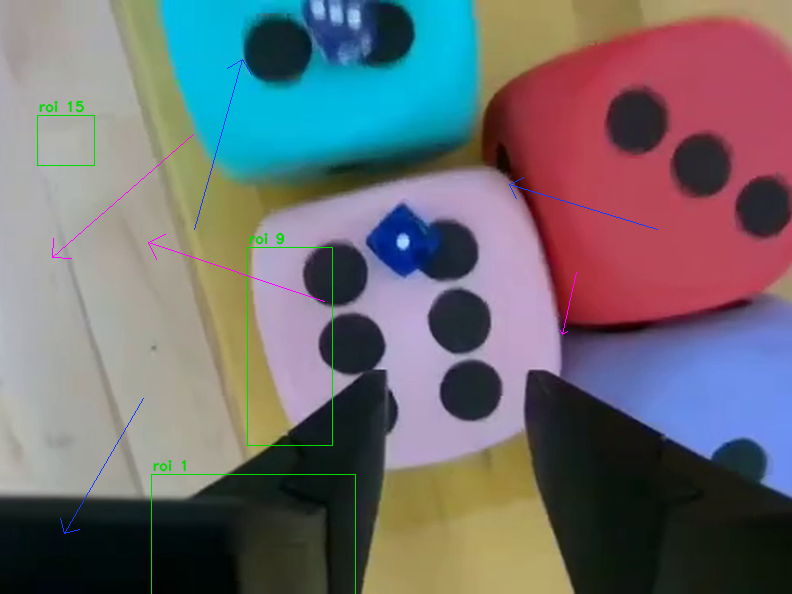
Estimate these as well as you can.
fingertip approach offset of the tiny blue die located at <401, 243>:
32 mm
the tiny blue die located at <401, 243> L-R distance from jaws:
left by 13 mm
